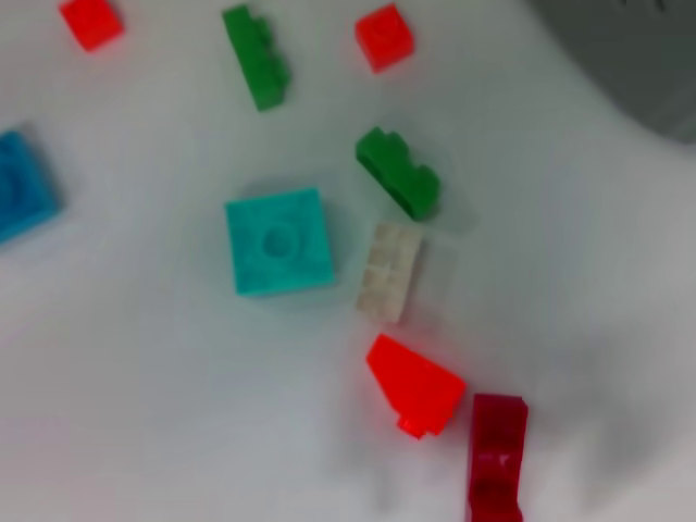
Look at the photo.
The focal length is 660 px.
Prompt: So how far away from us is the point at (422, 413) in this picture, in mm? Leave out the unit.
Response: 206

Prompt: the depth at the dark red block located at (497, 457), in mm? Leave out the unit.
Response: 207

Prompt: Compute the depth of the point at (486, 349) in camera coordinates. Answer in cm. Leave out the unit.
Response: 22.0

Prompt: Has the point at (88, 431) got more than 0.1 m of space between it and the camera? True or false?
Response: True

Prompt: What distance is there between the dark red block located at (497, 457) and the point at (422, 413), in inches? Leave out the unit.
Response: 1.1

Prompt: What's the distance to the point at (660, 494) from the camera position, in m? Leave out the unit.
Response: 0.212

